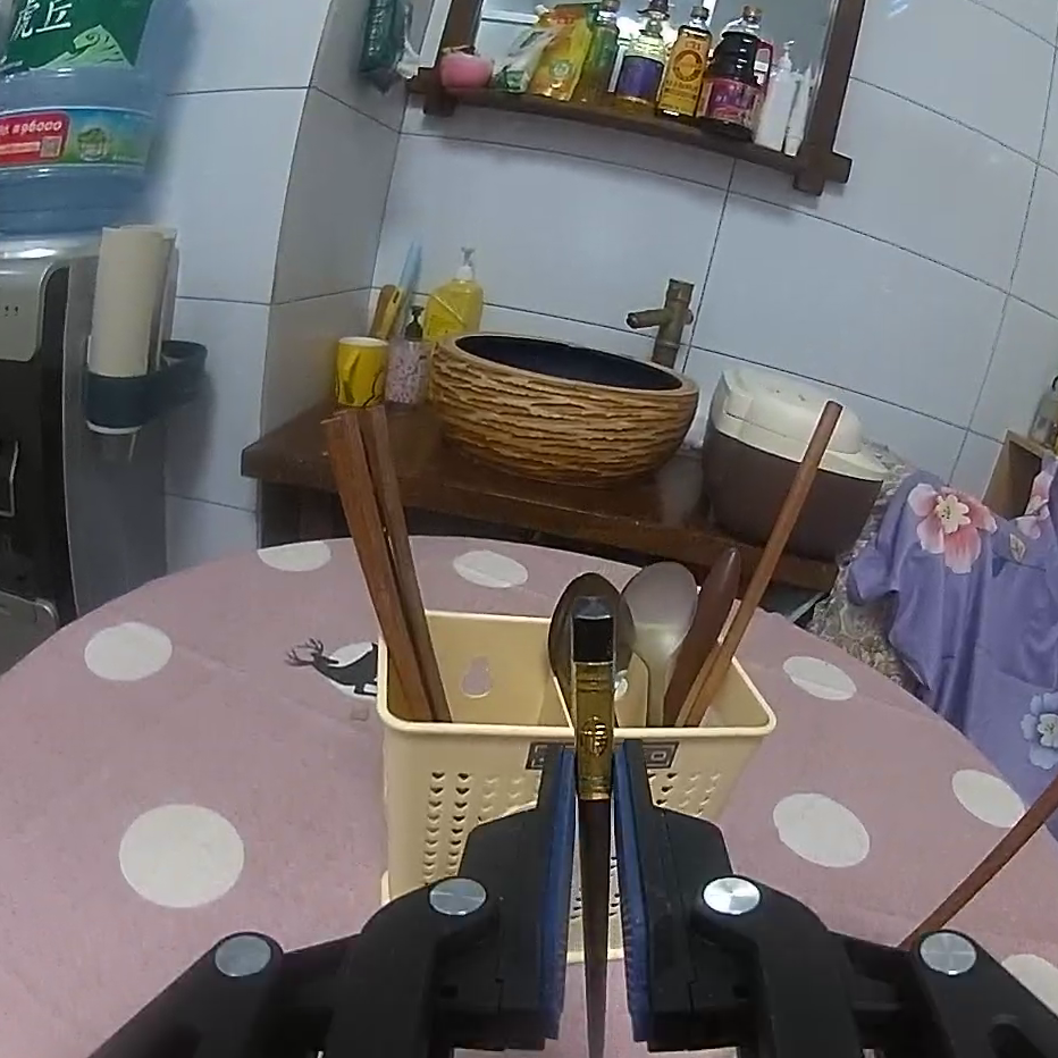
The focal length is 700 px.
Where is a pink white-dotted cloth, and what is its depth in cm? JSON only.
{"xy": [160, 788], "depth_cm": 32.4}
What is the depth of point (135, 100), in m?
0.534
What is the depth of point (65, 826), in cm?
27.4
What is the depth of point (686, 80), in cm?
90.3
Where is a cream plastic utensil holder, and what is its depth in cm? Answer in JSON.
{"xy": [451, 778], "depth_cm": 22.1}
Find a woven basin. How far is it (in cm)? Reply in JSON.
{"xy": [545, 409], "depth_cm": 81.6}
